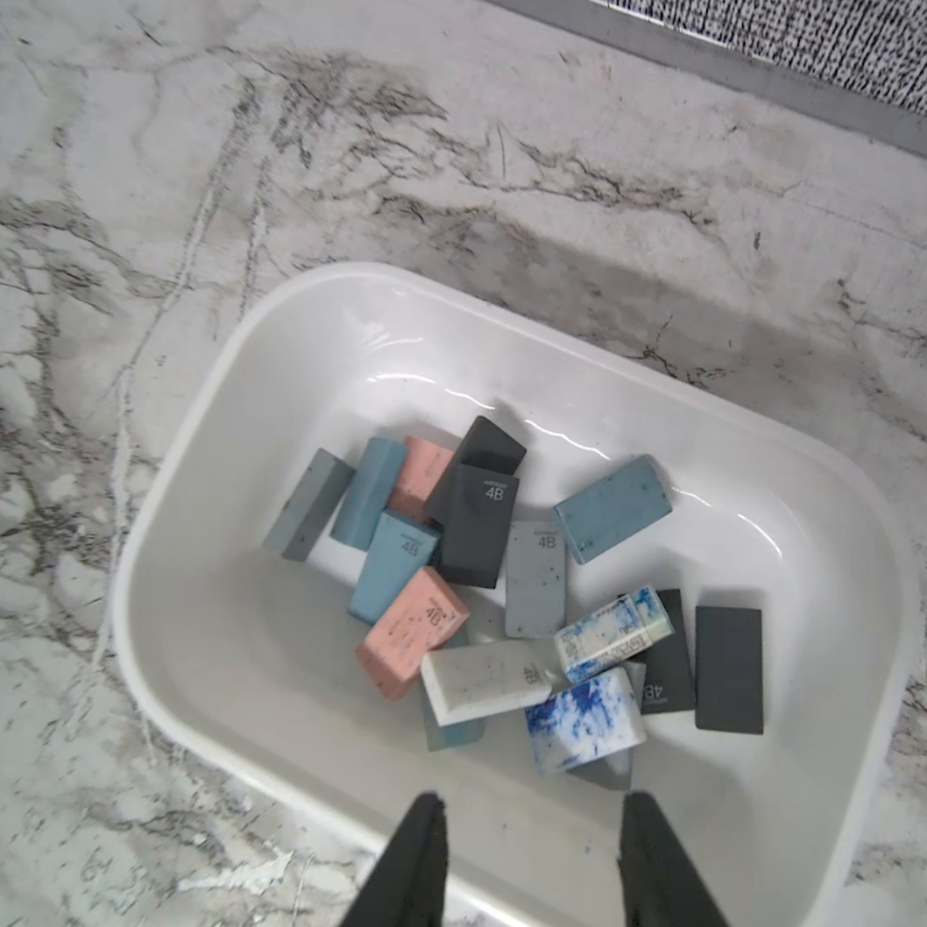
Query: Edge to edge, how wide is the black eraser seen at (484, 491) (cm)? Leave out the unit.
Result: 2.6
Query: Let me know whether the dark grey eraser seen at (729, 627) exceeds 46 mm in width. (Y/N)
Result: N
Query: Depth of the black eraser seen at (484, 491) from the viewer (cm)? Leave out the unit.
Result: 23.8
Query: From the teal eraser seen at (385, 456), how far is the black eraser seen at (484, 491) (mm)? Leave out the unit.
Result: 45
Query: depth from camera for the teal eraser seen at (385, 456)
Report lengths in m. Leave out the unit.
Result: 0.246
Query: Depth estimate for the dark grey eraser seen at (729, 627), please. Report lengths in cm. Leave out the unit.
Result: 23.6
